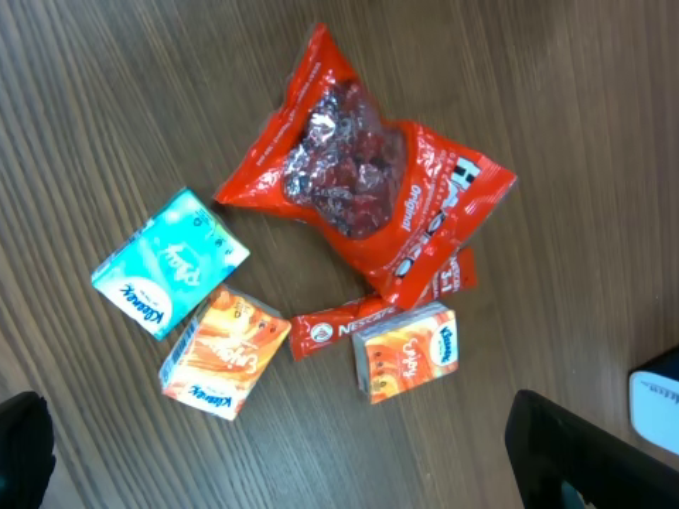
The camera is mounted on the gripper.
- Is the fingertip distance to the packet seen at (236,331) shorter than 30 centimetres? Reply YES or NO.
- YES.
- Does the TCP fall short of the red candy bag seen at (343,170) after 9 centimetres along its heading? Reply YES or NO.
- YES.
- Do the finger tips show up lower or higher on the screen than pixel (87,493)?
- Higher.
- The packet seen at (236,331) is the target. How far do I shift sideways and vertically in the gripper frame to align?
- Left by 2.5 centimetres, down by 9.0 centimetres.
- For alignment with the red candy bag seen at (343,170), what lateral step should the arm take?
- Right by 3.6 centimetres.
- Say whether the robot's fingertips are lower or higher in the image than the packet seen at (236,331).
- Lower.
